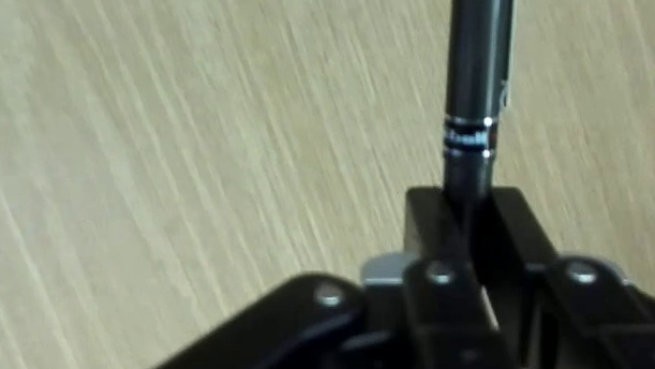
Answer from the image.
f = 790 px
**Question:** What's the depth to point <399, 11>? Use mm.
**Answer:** Close to 244 millimetres.

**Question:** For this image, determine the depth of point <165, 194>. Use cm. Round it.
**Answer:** About 26 centimetres.

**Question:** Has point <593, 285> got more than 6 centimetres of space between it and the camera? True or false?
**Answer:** True

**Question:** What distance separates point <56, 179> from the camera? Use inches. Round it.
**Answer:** Maybe 10 inches.

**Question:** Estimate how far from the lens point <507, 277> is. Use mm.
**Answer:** The depth is 145 millimetres.

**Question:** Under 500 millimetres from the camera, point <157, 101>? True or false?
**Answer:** True

